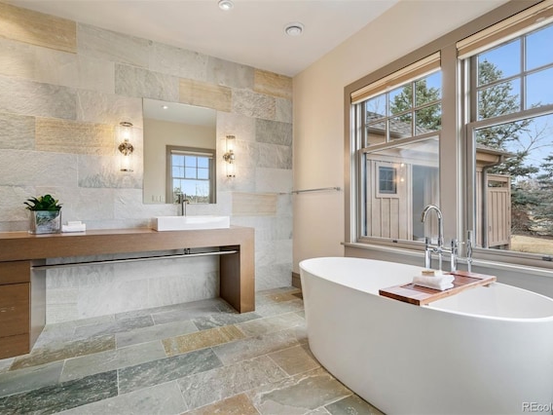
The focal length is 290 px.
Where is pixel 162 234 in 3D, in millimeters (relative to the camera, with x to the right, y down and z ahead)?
(-1041, 244, 2642)

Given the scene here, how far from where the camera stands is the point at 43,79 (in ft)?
8.73

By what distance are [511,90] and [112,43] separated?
3493 millimetres

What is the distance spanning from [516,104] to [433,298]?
147cm

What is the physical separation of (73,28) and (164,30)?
825mm

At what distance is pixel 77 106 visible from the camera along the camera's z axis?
2782 mm

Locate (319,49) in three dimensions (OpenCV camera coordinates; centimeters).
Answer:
(49, -179, 330)

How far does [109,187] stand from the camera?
2.92 metres

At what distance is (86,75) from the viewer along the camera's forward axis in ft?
9.25

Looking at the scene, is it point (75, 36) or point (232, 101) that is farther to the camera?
point (232, 101)

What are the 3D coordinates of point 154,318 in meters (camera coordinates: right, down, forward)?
(-1.20, 1.08, 2.85)

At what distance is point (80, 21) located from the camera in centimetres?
279

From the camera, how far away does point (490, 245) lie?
2.14 metres

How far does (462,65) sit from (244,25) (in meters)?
1.97

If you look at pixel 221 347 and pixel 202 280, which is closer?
pixel 221 347

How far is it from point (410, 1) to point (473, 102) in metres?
1.05

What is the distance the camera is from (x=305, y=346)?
228 cm

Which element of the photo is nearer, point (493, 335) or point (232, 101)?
point (493, 335)

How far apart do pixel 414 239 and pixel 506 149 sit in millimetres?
999

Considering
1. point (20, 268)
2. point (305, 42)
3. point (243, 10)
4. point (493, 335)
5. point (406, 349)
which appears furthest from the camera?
point (305, 42)

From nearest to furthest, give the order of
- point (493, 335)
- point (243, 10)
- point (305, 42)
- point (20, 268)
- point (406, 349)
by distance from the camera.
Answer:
point (493, 335) → point (406, 349) → point (20, 268) → point (243, 10) → point (305, 42)

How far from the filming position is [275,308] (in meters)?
3.11

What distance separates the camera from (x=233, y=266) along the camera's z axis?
10.3 feet
